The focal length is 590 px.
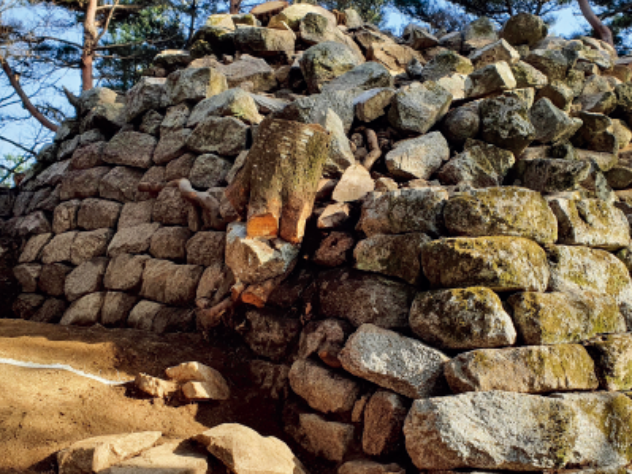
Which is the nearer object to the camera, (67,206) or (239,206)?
(239,206)

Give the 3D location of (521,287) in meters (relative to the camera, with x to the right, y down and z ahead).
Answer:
(1.18, 0.29, 3.24)

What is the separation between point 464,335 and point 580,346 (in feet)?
2.26

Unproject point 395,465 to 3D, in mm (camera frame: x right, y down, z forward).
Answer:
(410, 1169, 2980)

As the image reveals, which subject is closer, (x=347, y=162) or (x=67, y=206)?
(x=347, y=162)

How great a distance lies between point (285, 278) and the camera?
4102 mm

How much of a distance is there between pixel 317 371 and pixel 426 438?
0.88 meters

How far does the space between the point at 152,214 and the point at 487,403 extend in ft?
12.5

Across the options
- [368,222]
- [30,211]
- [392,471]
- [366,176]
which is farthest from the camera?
[30,211]

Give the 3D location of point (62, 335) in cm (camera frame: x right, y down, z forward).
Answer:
(-187, 73, 461)

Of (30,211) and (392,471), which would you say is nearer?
(392,471)

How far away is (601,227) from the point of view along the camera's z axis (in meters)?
3.74

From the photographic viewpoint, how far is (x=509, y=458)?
106 inches

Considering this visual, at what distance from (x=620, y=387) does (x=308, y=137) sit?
2.56 metres

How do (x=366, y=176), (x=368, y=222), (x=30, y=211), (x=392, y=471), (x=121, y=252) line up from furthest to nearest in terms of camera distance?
(x=30, y=211) → (x=121, y=252) → (x=366, y=176) → (x=368, y=222) → (x=392, y=471)

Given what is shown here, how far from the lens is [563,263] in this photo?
3.47 metres

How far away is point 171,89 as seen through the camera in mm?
6263

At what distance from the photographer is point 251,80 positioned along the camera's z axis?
6582 mm

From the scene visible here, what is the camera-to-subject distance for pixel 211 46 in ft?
24.0

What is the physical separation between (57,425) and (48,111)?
44.2ft

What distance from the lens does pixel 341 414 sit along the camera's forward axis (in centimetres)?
334

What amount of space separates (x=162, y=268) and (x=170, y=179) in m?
0.94

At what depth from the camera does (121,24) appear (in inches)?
594
